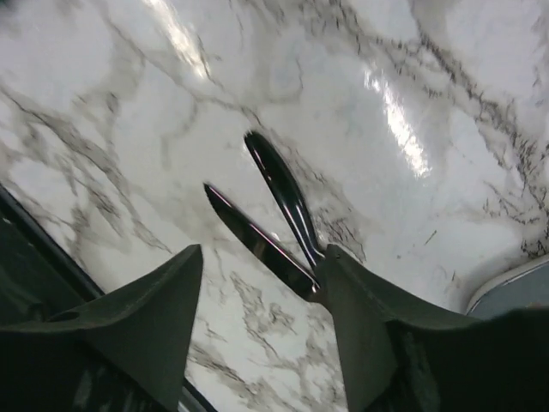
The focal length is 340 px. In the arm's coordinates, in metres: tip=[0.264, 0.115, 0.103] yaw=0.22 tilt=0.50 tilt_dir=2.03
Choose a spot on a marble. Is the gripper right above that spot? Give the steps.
Marble: at (403, 109)
Going straight down, the gripper lands at: (283, 190)
Error right in the picture ≈ 0.072 m
Error up in the picture ≈ 0.053 m
Picture right, in the arm's axes = (cos(yaw), sin(yaw)) = (cos(0.22), sin(0.22)) = (0.976, 0.218)
Picture up, in the arm's axes = (-sin(yaw), cos(yaw)) = (-0.218, 0.976)
Move = error right · picture right + error up · picture up = 0.072 · (0.976, 0.218) + 0.053 · (-0.218, 0.976) = (0.059, 0.067) m
Goal = tip + move = (0.264, 0.115) + (0.059, 0.067) = (0.323, 0.182) m
Length of the move = √(0.059² + 0.067²) = 0.089 m
Lined up (within 0.02 m)? 0.089 ≥ 0.02, so no
